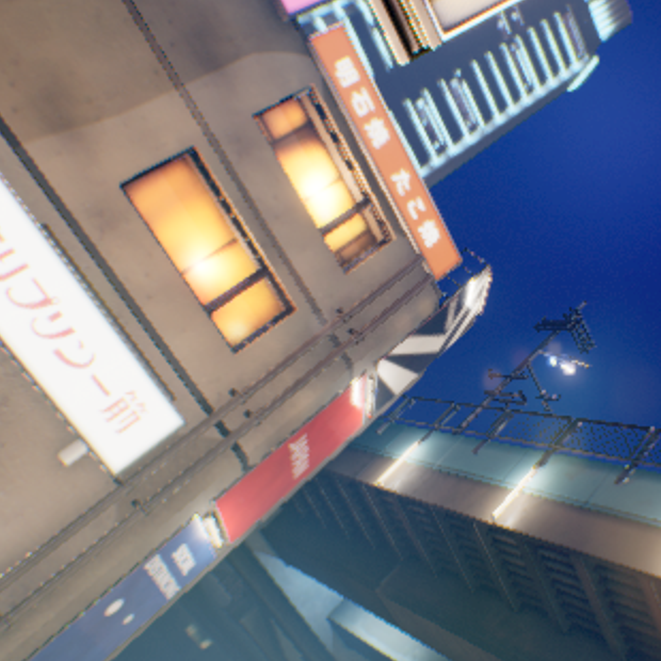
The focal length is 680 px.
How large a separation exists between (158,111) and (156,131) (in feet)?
1.18

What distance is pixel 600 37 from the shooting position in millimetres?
60772

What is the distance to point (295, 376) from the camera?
47.9ft

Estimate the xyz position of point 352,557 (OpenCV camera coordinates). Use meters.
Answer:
(0.95, 8.00, 24.11)

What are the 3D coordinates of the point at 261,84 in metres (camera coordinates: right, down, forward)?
(-1.25, -4.92, 14.23)

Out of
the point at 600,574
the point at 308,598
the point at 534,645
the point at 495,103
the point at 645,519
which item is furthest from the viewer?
the point at 495,103

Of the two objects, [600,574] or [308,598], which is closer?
[600,574]

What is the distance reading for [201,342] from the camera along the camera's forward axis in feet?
44.8

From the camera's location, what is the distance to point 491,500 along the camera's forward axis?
16809 mm

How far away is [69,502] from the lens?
495 inches

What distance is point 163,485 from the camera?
13.3 meters

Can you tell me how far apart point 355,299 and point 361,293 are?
221mm

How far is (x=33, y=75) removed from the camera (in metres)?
12.3

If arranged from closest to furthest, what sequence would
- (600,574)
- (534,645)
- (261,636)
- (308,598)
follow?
(600,574)
(534,645)
(308,598)
(261,636)

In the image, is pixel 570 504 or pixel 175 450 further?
pixel 570 504

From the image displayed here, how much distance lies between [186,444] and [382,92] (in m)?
41.2

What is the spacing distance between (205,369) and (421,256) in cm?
546

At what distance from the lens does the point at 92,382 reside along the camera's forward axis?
41.1ft

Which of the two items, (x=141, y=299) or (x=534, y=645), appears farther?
(x=534, y=645)

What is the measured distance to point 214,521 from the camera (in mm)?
14962

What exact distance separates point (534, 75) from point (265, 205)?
50104mm

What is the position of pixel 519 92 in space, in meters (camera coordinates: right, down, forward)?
(16.07, -19.96, 55.66)

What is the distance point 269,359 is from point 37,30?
6831 mm
